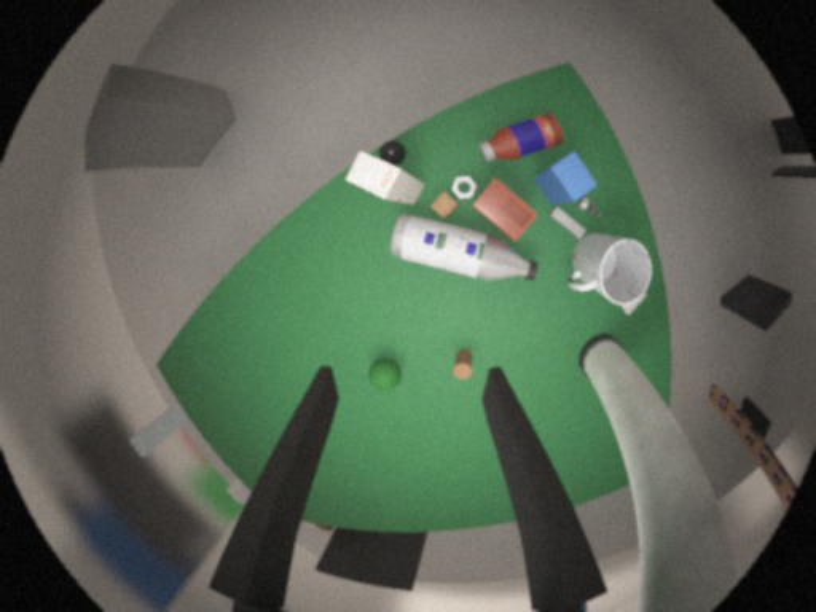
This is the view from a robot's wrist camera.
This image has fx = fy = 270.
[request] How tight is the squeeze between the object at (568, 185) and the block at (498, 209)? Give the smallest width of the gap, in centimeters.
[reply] 4.3
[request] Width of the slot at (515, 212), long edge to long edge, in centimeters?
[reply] 2.1
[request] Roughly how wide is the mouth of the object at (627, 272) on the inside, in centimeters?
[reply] 8.3
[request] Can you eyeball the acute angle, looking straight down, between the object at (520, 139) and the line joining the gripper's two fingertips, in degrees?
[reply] 25
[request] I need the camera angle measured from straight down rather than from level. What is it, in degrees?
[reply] 23
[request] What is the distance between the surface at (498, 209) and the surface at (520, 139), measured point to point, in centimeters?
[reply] 11.3
